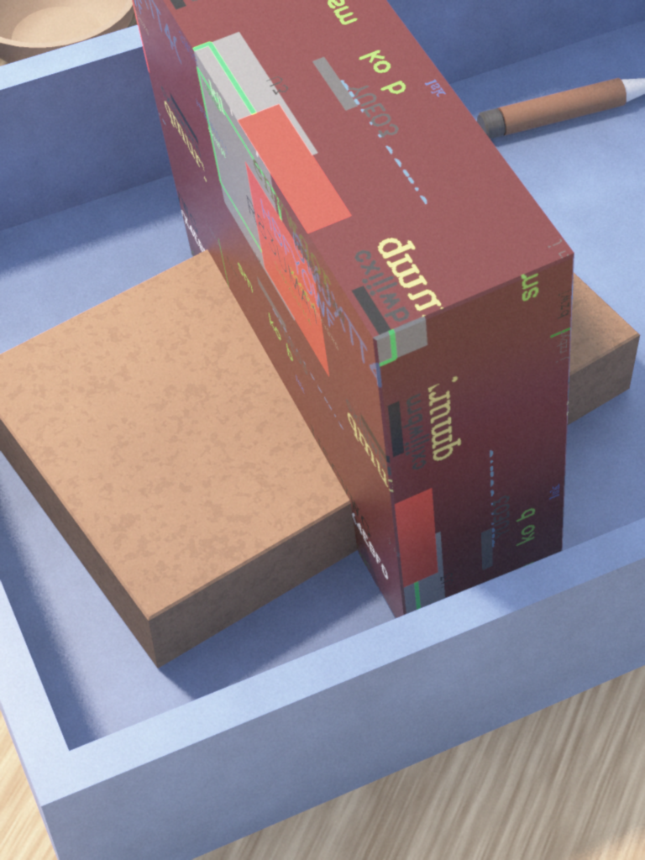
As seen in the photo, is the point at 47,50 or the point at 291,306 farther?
the point at 47,50

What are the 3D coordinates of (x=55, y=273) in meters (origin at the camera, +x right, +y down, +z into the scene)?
(-0.108, -0.063, 0.698)

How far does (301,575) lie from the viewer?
60.2 centimetres

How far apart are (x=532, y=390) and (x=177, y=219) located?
25.3cm

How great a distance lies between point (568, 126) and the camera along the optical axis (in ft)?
2.443

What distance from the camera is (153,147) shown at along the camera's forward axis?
71.5 centimetres

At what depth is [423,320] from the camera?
45.9 cm

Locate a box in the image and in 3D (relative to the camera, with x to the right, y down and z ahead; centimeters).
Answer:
(379,275), at (1.5, -4.2, 46.8)

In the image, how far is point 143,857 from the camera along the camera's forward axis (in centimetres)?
53.3

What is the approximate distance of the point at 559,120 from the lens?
0.741m

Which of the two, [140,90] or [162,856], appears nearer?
[162,856]

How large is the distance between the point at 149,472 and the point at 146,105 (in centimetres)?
17.7

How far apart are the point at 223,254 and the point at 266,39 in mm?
117

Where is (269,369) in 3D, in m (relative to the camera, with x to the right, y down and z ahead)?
(-0.019, -0.022, 0.623)

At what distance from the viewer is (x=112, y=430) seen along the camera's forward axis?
0.608 metres

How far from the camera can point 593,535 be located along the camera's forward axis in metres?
0.617

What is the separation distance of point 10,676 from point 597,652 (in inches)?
7.50
